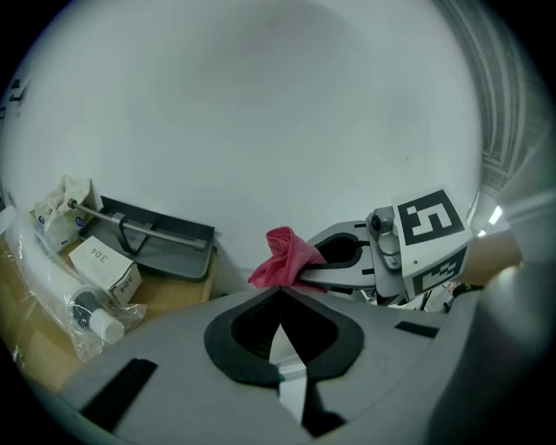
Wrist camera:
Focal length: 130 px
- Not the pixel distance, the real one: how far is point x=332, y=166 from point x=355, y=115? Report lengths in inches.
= 4.8
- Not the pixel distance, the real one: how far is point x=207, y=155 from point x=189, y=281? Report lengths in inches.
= 8.4
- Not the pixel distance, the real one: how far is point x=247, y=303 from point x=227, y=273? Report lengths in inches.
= 11.2
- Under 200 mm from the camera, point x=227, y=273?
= Nope.
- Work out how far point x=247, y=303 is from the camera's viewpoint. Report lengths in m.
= 0.073
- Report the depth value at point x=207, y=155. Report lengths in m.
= 0.191
